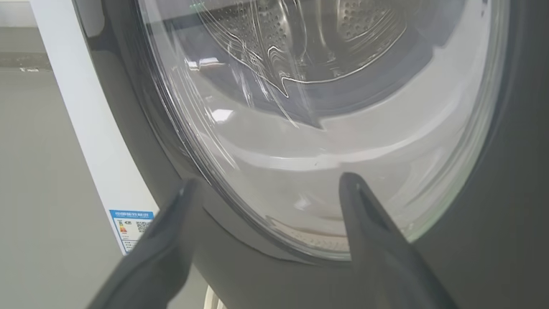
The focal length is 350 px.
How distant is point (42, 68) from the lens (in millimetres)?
1263

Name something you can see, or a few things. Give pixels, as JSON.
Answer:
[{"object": "glass window", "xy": [317, 51]}]

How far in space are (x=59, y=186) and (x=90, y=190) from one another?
79mm

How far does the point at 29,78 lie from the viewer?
1.22 metres

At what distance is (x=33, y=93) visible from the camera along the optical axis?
1.12 m

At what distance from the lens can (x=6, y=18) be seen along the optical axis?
1.32 m

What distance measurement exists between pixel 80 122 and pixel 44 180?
17.28 inches

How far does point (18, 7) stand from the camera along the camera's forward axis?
1.30 meters

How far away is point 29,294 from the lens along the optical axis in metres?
0.56

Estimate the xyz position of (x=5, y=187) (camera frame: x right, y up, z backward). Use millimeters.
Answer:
(-582, -72, -764)

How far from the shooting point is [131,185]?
0.51 m

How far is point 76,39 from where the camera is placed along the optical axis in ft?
1.24

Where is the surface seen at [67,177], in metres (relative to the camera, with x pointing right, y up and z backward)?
(-0.459, -0.053, -0.791)
